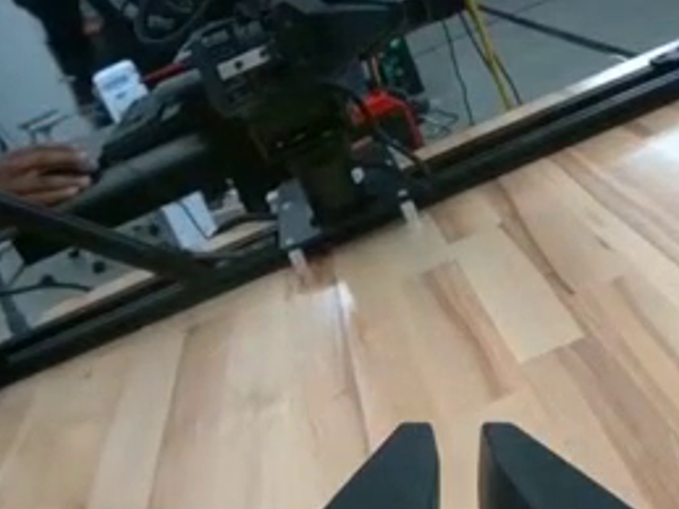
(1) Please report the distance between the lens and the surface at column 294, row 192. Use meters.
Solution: 0.864 m
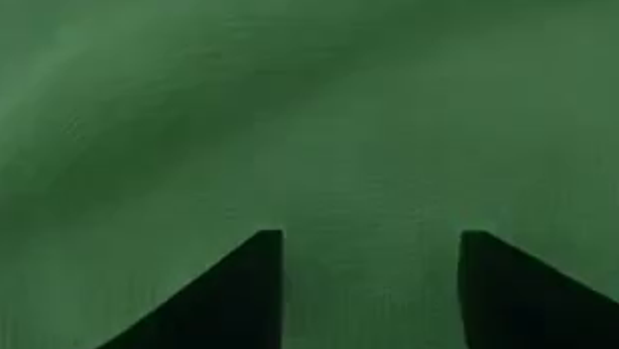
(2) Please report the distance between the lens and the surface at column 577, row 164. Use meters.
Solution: 0.119 m
